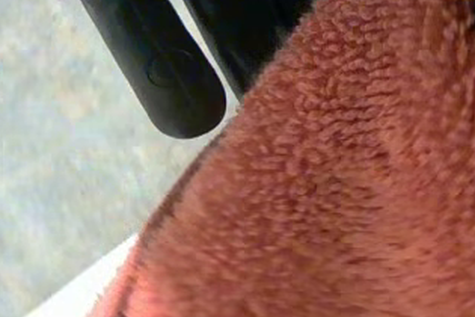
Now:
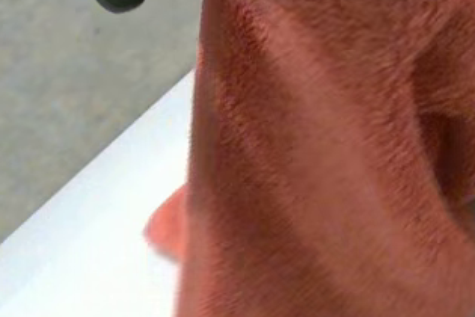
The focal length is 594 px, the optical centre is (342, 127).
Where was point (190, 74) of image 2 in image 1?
hidden
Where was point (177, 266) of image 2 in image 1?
out of view
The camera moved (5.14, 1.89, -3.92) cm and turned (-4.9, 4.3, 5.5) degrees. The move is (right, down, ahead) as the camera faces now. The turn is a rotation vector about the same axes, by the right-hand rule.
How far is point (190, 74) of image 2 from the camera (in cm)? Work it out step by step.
In image 1: hidden, so can't triangulate
Estimated depth ≈ 67.4 cm
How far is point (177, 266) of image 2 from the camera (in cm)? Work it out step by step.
In image 1: out of view, so can't triangulate
Estimated depth ≈ 37.3 cm
